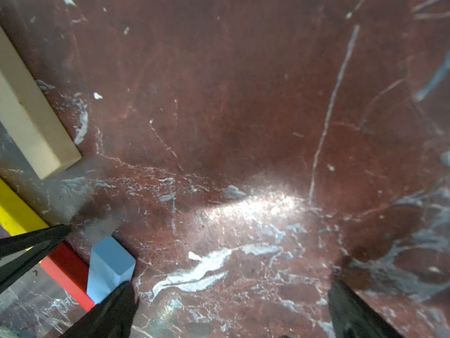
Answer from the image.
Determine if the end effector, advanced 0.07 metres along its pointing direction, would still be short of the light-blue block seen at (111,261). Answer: No
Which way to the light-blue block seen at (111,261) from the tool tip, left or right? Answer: Left, judging by the image.
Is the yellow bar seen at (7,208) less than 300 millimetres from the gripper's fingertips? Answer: Yes
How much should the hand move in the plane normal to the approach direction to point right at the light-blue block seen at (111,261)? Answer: The gripper should go 0.084 metres left and 0.031 metres down.
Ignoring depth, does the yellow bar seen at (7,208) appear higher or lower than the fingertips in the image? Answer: In the image, the yellow bar seen at (7,208) appears higher than the fingertips.
